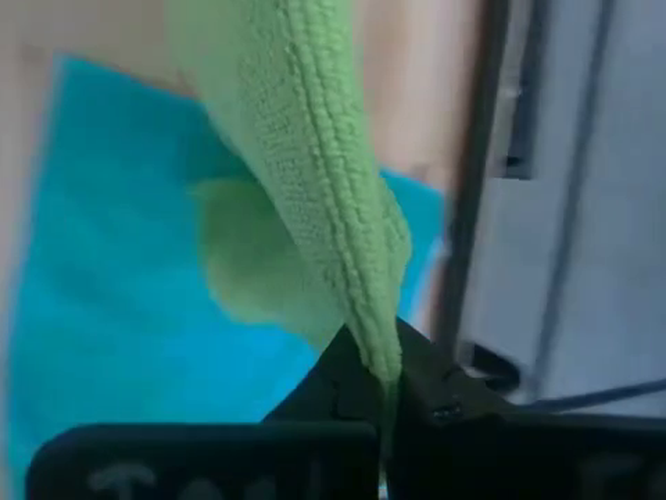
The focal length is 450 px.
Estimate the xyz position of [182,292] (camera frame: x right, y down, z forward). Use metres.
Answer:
(-0.097, 0.027, 0.286)

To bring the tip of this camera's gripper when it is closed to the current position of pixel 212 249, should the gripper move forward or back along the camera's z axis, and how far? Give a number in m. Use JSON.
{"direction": "forward", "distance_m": 0.180}

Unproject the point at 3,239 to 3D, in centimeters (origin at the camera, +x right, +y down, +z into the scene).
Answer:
(-17.8, -0.6, 23.7)

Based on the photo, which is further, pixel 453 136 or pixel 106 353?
pixel 453 136

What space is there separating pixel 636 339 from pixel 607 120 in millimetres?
1087

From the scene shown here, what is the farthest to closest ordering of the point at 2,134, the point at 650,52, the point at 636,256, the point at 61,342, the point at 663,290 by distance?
1. the point at 663,290
2. the point at 636,256
3. the point at 650,52
4. the point at 61,342
5. the point at 2,134

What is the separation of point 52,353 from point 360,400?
25.6cm

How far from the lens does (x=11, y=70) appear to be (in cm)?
22.6

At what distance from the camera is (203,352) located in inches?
11.79

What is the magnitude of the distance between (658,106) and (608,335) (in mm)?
1006

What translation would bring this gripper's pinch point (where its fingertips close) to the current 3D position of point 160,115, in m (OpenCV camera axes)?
(-0.109, -0.098, 0.153)

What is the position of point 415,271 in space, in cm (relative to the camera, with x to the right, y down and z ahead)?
(6.8, 1.8, 37.4)

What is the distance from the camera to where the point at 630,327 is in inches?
83.79

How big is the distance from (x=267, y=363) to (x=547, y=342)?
5.920ft

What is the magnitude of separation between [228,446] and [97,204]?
257 mm

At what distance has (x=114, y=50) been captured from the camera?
0.810 ft

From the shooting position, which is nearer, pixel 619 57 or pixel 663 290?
pixel 619 57

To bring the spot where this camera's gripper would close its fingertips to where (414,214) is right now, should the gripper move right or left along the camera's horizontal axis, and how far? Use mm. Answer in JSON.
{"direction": "right", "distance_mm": 57}

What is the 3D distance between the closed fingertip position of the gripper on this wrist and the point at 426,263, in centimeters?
27.7

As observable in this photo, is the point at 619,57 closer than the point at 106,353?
No

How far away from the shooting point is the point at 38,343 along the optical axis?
9.92 inches

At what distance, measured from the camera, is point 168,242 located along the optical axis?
277 millimetres

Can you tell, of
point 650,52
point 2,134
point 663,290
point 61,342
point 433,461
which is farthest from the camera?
point 663,290

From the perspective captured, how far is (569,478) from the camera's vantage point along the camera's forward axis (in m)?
0.036

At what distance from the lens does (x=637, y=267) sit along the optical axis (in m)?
2.060

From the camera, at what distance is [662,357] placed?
2323mm

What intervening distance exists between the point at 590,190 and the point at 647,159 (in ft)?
1.283
